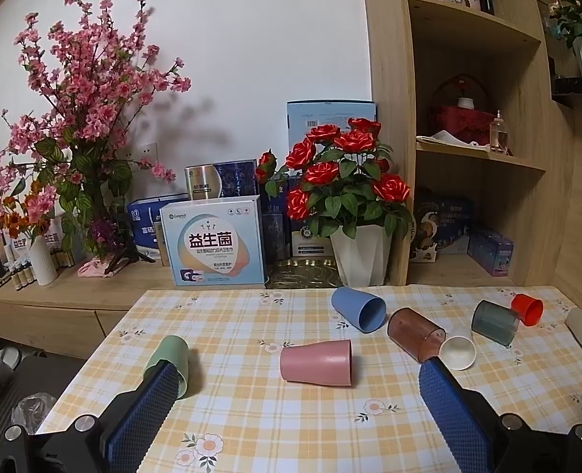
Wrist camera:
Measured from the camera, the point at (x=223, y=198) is 0.797 m away.
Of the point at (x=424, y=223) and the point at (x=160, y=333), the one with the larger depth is the point at (x=424, y=223).
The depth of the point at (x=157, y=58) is 0.884 m.
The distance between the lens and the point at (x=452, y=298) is 0.637 m.
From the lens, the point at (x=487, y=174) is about 0.881 m away.
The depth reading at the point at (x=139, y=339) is 0.533 m.
